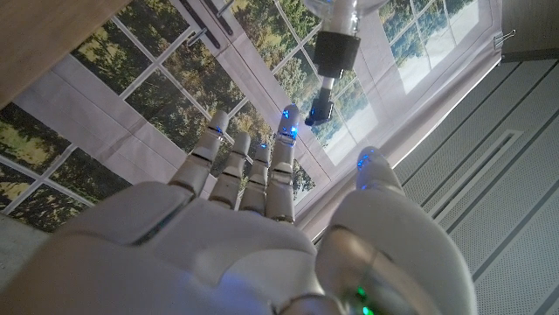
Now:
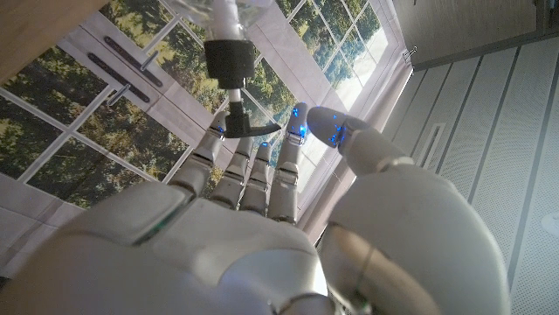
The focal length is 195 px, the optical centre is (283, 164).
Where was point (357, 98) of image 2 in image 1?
[421, 81]
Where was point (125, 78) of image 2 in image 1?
[203, 22]
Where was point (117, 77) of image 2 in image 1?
[197, 20]
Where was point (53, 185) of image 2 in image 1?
[141, 107]
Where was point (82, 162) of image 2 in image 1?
[163, 92]
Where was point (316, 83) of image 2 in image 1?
[379, 56]
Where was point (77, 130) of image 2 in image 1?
[162, 64]
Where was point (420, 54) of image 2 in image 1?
[517, 41]
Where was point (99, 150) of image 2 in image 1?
[175, 85]
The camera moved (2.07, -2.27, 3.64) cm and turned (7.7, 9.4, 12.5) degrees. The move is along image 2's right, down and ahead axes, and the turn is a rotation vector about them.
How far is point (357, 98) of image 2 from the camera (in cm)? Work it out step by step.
In image 1: (421, 81)
Lens distortion: small, but non-square pixels can throw off triangulation
Depth ≈ 83.7 cm
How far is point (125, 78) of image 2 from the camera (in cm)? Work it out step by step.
In image 1: (203, 22)
Lens distortion: small, but non-square pixels can throw off triangulation
Depth ≈ 43.4 cm
